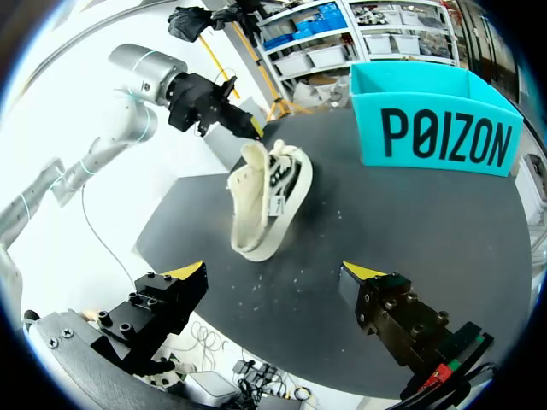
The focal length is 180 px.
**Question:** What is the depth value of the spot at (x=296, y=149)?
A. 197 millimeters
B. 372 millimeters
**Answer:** B.

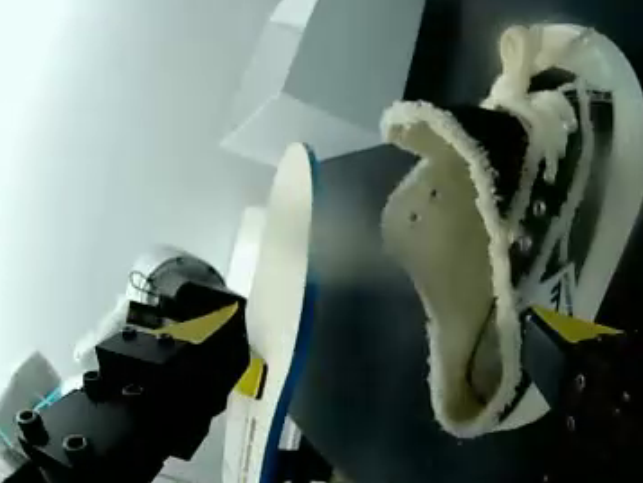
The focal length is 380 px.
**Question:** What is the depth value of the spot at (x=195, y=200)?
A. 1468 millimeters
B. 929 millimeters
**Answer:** A.

